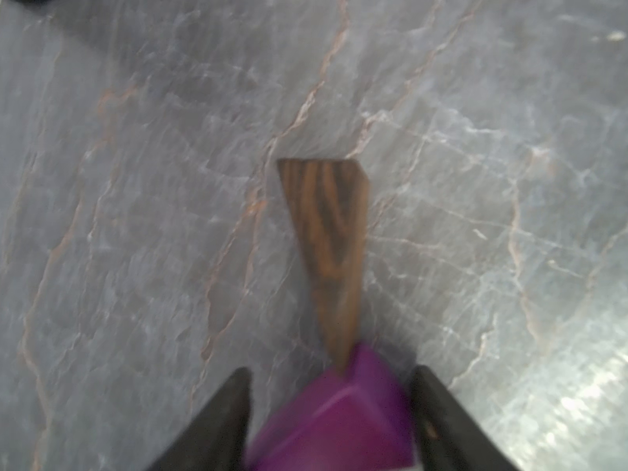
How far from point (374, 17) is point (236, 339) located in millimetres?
137

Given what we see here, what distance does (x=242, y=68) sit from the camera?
11.8cm

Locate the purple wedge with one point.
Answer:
[337, 416]

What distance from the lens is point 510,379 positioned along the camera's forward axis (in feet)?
0.287

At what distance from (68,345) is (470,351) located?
0.198m

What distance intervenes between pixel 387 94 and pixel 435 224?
5.0 centimetres

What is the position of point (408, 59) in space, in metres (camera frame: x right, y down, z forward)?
(0.036, -0.062, 0.097)

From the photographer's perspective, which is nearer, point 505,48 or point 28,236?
point 505,48

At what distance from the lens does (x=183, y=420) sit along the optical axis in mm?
129

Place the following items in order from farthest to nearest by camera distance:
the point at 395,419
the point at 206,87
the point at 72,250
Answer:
the point at 72,250 > the point at 206,87 > the point at 395,419

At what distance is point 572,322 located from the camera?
0.082 metres

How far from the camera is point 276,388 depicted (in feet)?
0.374

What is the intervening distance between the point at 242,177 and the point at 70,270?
4.47 inches

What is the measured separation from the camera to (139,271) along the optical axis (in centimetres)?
13.6

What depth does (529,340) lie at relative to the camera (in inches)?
3.38

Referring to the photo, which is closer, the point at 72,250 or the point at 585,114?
the point at 585,114

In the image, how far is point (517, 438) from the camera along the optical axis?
87 millimetres

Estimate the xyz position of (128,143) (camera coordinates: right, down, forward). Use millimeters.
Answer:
(-93, -43, 137)
